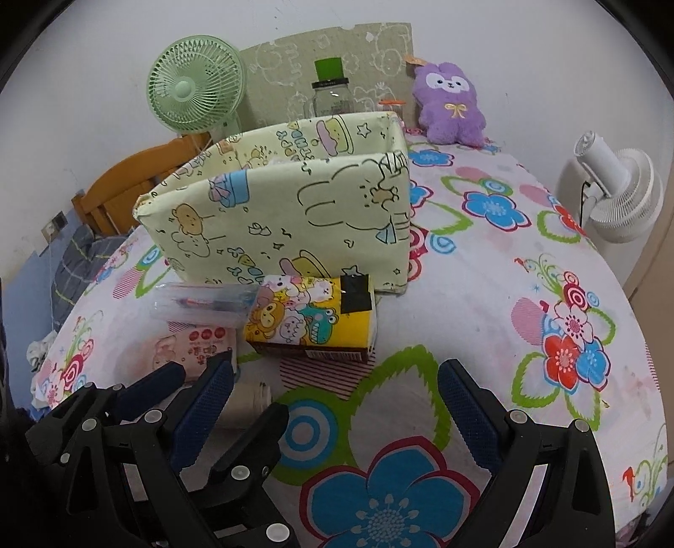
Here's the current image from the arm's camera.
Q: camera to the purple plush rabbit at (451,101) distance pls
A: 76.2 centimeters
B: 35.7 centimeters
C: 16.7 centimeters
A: B: 35.7 centimeters
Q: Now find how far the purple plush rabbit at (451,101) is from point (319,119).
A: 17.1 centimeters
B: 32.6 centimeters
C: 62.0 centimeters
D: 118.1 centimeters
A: B: 32.6 centimeters
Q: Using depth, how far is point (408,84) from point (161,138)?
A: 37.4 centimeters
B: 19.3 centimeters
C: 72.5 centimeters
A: C: 72.5 centimeters
